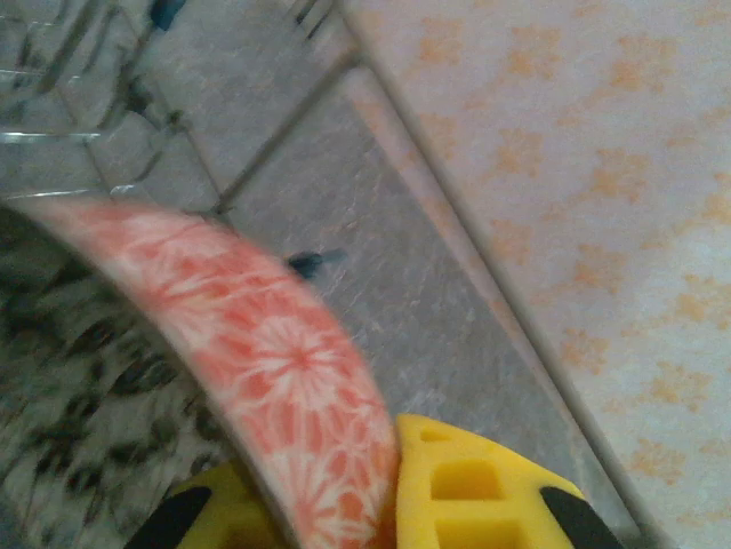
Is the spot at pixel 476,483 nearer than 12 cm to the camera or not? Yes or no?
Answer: Yes.
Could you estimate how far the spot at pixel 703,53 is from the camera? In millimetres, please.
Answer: 360
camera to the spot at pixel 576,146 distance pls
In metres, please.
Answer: 0.427
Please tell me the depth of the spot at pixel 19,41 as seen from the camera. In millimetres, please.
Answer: 235
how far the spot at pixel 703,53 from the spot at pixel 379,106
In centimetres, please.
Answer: 30.3
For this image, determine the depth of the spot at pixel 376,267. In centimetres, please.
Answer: 35.7
